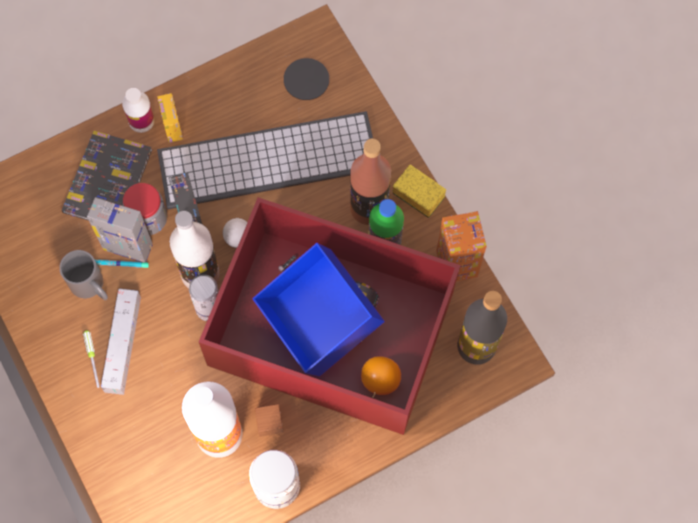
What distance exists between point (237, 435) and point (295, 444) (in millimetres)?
126

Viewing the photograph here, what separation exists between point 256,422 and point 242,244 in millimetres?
333

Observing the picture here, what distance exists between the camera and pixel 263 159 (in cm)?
275.3

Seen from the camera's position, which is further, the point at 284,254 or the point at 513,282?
the point at 513,282

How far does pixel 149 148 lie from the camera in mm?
2764

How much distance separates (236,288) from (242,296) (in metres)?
0.06

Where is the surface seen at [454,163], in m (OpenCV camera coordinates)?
(0.277, -0.258, 3.598)

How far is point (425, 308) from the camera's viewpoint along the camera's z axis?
2.67 m

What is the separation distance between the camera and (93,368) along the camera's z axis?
261.9 cm

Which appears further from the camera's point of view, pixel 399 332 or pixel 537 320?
pixel 537 320

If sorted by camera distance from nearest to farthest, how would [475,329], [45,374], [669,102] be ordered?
[475,329] < [45,374] < [669,102]

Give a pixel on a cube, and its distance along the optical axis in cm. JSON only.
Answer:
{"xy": [269, 420], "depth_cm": 254.9}

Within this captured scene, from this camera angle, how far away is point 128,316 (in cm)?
261.5

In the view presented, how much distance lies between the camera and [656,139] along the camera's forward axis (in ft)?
11.89

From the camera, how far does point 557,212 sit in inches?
139.93

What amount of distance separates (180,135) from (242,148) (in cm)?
13.0

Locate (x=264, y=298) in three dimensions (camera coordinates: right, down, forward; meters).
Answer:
(-0.159, 0.070, 2.586)

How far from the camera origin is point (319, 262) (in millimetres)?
2596
